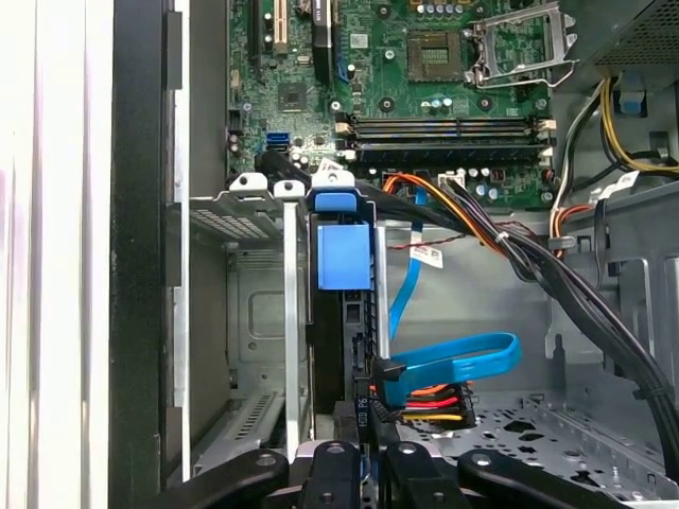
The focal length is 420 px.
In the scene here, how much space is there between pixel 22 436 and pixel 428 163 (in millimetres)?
366

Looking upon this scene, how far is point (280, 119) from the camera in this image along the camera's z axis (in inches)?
12.43

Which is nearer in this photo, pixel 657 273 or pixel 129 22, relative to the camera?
pixel 129 22

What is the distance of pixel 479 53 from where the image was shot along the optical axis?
0.320 m

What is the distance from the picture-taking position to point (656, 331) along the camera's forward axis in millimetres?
221

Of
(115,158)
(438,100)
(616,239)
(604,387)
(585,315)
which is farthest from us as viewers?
(438,100)

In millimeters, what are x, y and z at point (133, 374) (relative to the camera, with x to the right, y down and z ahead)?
(-73, 41, 149)

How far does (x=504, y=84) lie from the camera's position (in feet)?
1.021

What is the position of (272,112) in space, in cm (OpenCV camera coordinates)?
(-4.9, -11.1, 31.6)

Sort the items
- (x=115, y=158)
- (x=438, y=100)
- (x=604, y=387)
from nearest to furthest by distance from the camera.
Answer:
(x=115, y=158)
(x=604, y=387)
(x=438, y=100)

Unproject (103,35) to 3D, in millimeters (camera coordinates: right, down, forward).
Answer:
(-191, -184, 339)

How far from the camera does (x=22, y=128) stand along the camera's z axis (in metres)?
0.333

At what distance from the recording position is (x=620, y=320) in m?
0.210

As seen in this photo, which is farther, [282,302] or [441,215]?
[282,302]

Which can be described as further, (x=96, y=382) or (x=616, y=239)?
(x=96, y=382)

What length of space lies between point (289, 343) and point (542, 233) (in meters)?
0.236

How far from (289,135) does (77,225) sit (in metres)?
0.181

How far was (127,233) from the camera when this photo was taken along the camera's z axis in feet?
0.497

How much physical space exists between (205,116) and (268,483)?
0.204m

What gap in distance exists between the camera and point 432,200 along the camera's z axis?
0.275m

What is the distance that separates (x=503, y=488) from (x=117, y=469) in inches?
5.02

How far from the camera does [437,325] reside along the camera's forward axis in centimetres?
32.5

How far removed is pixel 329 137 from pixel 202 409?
206mm
